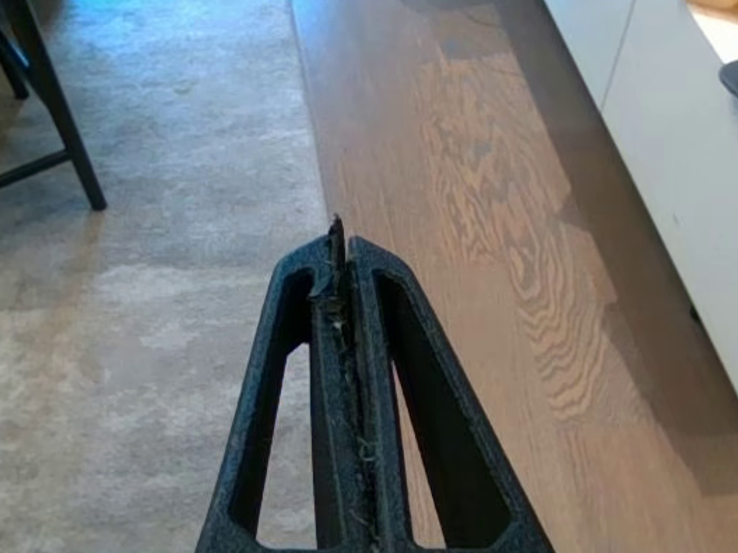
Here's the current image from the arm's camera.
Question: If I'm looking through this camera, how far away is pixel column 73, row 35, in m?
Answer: 1.861 meters, roughly.

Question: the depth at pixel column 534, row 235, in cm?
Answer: The camera is 154.4 centimeters from pixel column 534, row 235.

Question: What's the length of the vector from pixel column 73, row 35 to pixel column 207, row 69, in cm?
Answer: They're about 31.6 centimeters apart.

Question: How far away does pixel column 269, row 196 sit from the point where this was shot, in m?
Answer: Somewhere near 1.579 meters.

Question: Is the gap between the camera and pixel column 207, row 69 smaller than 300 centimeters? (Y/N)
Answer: Y

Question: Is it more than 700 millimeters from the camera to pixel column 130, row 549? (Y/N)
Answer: Y

